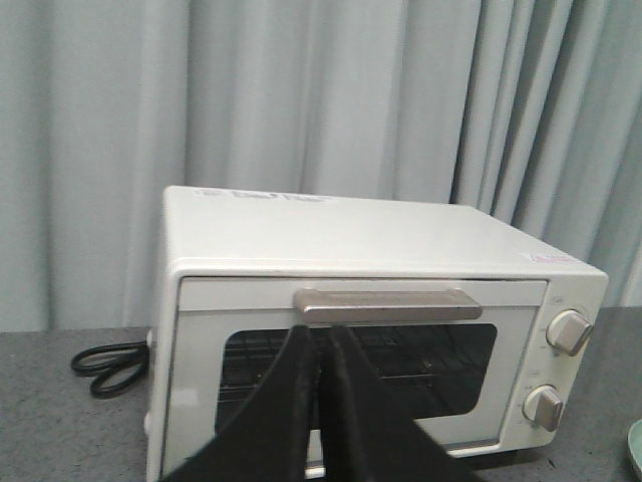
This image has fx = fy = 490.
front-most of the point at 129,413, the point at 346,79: The point at 129,413.
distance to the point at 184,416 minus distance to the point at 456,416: -8 cm.
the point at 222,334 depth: 33 cm.
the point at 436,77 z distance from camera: 65 cm.
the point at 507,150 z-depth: 74 cm.
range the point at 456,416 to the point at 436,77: 42 cm.
